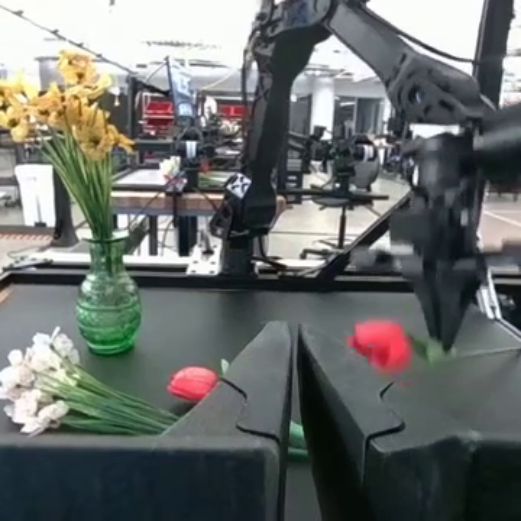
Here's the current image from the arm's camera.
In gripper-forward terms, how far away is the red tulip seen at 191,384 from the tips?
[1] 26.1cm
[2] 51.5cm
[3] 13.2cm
1
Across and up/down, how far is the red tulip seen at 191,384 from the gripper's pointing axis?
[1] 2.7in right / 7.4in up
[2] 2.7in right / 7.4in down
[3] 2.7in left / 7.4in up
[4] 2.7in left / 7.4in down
4
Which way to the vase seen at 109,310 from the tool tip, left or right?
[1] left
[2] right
1
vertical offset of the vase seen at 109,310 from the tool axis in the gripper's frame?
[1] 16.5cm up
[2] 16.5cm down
2
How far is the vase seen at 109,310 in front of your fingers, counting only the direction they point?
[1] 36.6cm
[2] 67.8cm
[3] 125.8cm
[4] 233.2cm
1
